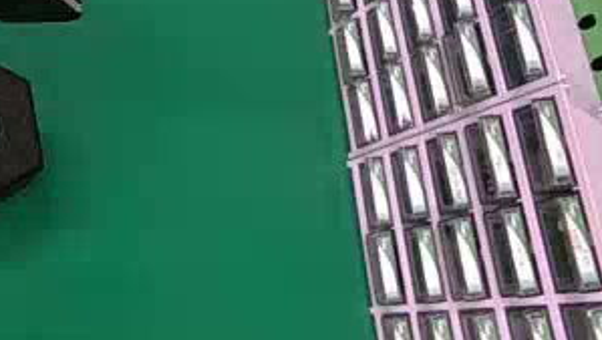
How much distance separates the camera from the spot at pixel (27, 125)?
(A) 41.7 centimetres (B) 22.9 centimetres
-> (B) 22.9 centimetres
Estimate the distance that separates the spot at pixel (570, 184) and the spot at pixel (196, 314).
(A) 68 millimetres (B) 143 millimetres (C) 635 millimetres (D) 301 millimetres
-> (D) 301 millimetres
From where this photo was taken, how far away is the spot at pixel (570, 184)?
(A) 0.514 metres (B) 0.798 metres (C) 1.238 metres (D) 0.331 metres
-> (D) 0.331 metres
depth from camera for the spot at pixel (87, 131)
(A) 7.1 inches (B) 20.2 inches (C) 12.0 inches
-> (C) 12.0 inches
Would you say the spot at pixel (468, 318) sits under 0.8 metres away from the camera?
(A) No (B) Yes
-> (B) Yes
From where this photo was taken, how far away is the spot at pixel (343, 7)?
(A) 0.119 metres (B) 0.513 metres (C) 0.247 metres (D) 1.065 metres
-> (B) 0.513 metres
